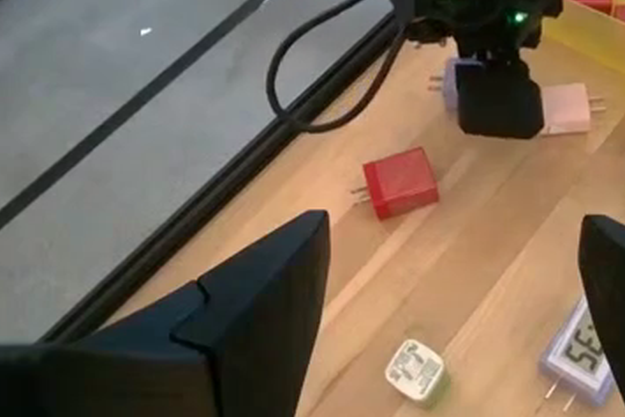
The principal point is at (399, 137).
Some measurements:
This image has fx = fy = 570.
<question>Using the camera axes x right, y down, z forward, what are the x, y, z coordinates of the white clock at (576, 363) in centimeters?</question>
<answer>(11.1, 14.1, 35.5)</answer>
